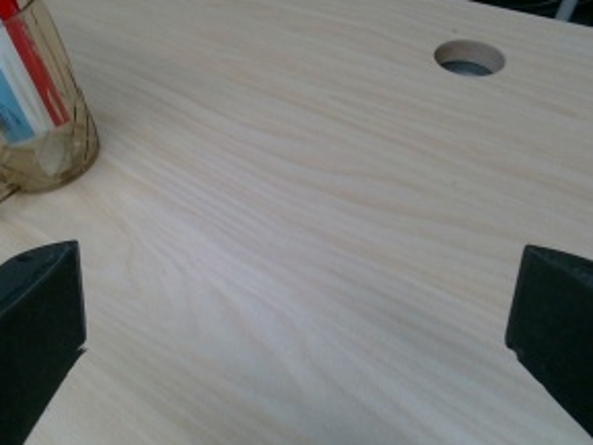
front-most of the spot at (248, 161), the spot at (585, 281): spot at (585, 281)
distant one of the spot at (73, 196), the spot at (351, 338): spot at (73, 196)
Distance (the spot at (451, 303), the spot at (585, 281)) (millimetres): 143
